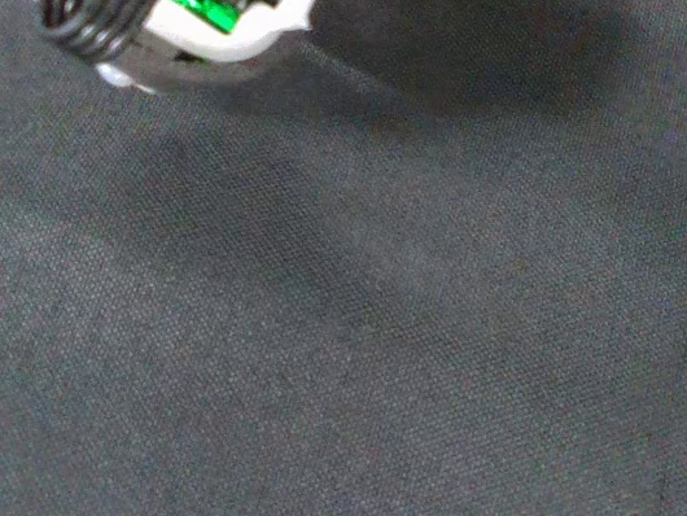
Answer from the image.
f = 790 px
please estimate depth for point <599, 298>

Roughly 13.5 centimetres.

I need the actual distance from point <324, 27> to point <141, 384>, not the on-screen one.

Just about 7.2 centimetres.

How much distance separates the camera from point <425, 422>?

Roughly 12.5 centimetres from the viewpoint.

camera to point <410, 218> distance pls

Its depth is about 13.6 centimetres.

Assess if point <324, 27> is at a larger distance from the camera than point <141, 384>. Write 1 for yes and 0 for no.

1

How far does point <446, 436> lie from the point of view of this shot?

It's roughly 12.5 centimetres from the lens.

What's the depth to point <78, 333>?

Somewhere near 12.4 centimetres.

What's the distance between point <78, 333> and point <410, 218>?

About 5.8 centimetres, straight-line.

